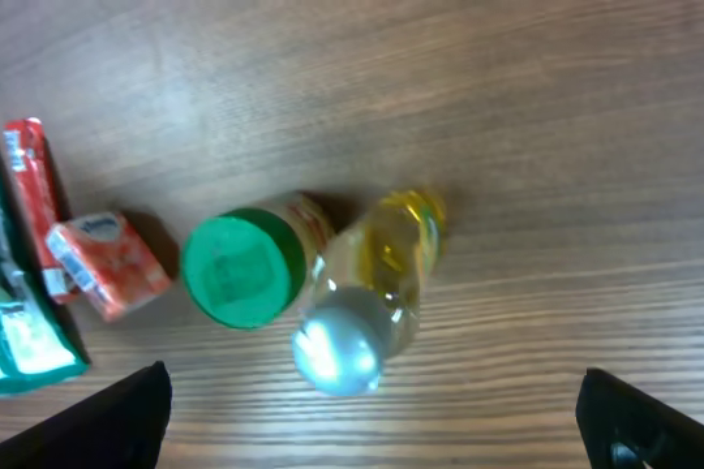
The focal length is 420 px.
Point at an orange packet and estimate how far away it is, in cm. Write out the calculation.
Position in the image: (101, 252)
Endpoints: (77, 219), (140, 304)
Span in pixels = sqrt((140 - 77)^2 + (304 - 219)^2) = 106 px
Actual span: about 7.4 cm
Distance = focal length * actual span / span in pixels = 420 * 7.4 / 106 = 29.3 cm
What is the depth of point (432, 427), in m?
0.322
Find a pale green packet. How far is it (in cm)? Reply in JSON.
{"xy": [20, 357], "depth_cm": 38.9}
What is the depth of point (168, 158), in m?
0.316
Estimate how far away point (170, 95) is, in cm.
30.4
